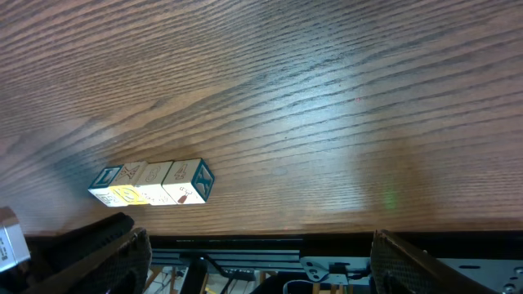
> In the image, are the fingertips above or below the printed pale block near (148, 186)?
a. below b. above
a.
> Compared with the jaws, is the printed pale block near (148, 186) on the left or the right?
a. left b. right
a.
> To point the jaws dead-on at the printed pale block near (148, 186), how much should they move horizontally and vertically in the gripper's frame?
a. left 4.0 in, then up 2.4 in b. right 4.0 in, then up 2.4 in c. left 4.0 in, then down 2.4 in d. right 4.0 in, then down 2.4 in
c.
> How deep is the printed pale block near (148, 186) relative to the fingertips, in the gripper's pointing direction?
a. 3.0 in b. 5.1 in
b.
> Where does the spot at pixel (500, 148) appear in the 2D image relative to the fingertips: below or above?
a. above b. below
a.
